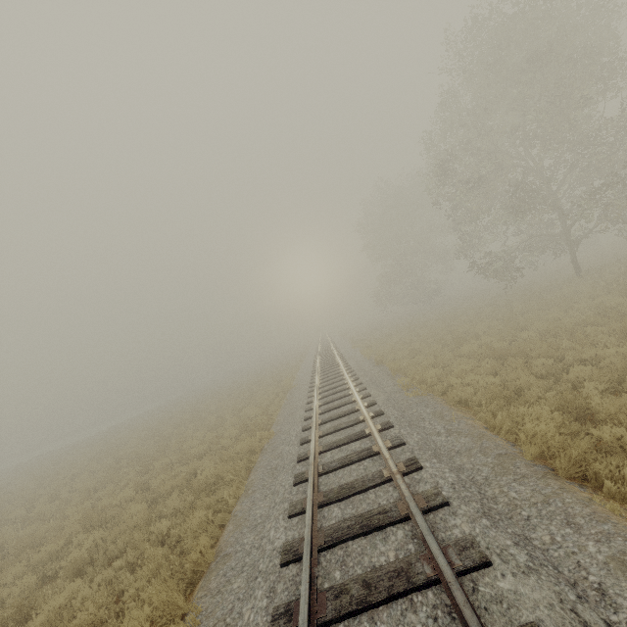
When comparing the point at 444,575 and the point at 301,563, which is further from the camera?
the point at 301,563

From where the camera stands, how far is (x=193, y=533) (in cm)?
669

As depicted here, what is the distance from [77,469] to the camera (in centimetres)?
1881

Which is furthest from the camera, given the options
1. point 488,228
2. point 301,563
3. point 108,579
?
point 488,228

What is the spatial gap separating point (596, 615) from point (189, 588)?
578 cm

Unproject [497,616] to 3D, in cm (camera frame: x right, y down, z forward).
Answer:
(164, 270, 279)

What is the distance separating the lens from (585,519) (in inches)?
140

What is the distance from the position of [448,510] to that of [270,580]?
2.56 meters

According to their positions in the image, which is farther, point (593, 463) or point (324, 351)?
point (324, 351)

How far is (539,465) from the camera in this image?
192 inches

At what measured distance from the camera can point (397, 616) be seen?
3.11 m

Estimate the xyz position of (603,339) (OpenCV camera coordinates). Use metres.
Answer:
(8.38, 0.75, 9.04)

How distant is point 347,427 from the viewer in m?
8.66

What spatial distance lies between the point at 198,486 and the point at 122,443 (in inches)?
781

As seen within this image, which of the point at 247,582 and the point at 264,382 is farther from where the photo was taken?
the point at 264,382

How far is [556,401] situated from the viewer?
20.4ft

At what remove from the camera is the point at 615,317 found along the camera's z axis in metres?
9.86

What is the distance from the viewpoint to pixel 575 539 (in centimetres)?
338

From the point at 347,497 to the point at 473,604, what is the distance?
263cm

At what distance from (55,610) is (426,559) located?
23.8ft

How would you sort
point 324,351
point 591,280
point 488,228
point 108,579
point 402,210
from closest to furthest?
point 108,579
point 591,280
point 488,228
point 324,351
point 402,210

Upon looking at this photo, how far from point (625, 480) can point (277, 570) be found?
15.8 ft
